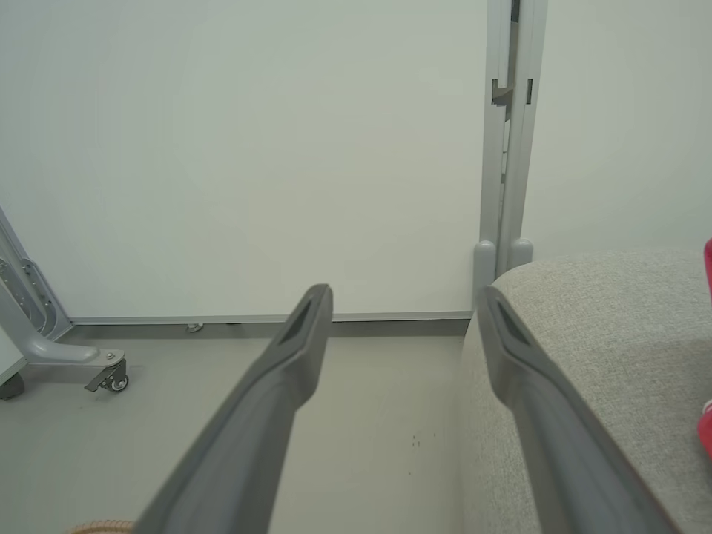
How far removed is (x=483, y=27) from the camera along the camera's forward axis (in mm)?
499

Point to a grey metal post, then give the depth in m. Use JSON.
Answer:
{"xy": [495, 159], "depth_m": 0.582}

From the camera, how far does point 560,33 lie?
0.482 metres

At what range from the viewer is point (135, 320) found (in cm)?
88.6

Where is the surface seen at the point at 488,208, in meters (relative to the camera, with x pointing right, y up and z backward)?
(0.234, 0.103, -0.623)

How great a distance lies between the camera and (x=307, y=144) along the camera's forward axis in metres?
0.622

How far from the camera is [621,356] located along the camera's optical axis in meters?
0.227

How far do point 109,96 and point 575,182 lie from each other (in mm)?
796

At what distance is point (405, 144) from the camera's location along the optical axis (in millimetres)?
596

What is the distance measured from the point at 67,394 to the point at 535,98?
106.0cm

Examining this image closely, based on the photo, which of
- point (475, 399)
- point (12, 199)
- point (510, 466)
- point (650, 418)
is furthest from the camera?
point (12, 199)

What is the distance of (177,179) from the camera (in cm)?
69.0

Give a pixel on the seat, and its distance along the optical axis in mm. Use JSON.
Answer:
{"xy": [607, 334], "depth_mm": 247}

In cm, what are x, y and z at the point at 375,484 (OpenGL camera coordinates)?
(2.9, -32.1, -53.0)

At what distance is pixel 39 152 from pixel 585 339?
3.016 ft

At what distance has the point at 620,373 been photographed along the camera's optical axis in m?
0.217

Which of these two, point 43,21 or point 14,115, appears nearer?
point 43,21

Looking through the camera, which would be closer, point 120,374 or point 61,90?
point 61,90

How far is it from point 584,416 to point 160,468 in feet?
2.364
